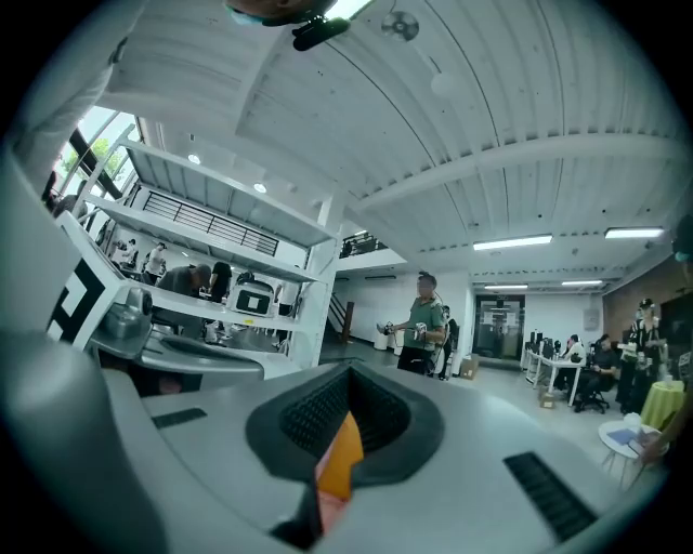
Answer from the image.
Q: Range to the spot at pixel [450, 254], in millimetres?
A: about 3434 mm
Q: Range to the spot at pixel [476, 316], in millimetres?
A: about 4438 mm
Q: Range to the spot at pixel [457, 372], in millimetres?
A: about 3374 mm
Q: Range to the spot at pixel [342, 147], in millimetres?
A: about 1551 mm
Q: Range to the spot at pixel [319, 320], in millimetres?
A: about 1374 mm
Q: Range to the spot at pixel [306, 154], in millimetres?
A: about 1691 mm
